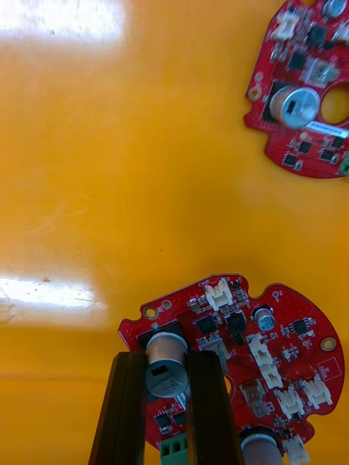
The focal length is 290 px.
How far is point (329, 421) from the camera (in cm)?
21.4
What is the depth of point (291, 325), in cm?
11.5
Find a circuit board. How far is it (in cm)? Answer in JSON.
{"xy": [315, 47], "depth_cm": 12.2}
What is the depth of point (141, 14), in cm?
12.2
